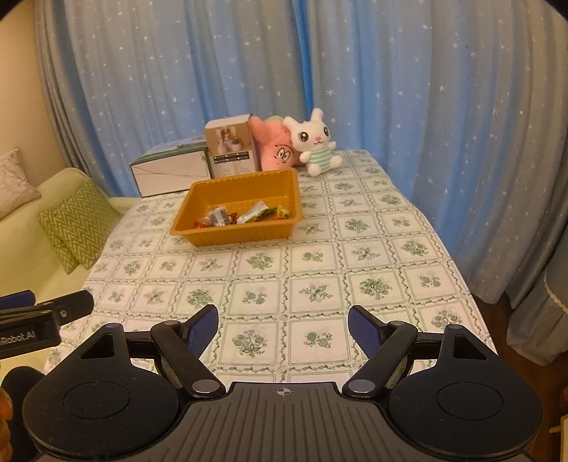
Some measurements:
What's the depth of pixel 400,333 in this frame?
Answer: 8.2 cm.
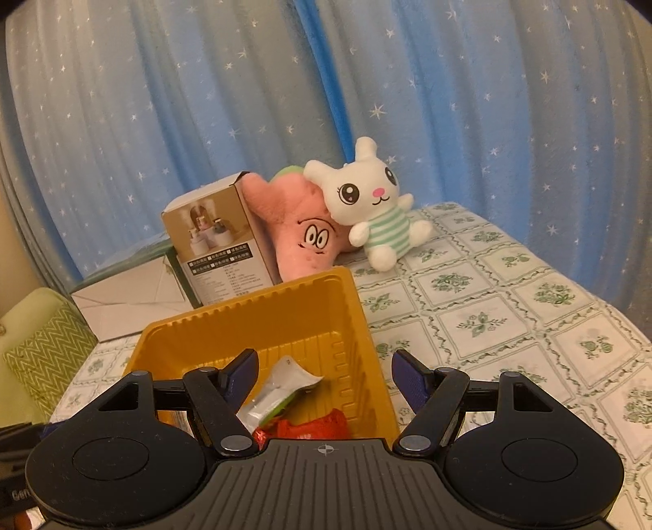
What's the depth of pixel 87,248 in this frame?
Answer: 94.4 cm.
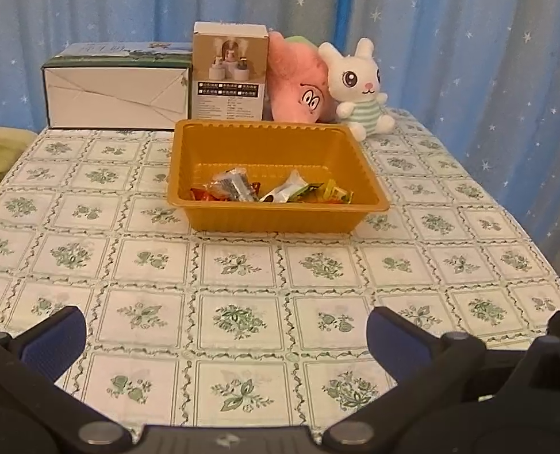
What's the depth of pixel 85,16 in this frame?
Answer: 94.2 cm.
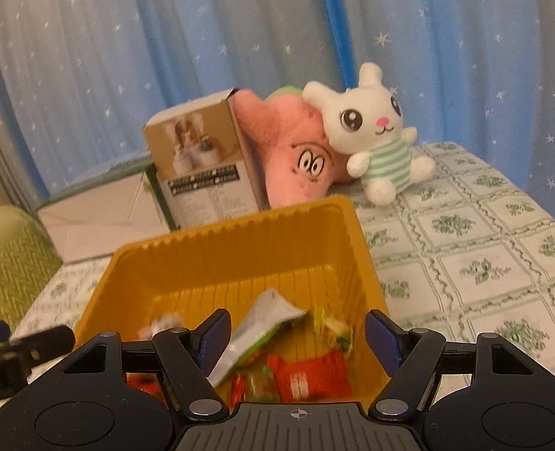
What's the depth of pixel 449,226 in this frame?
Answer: 33.4 cm.
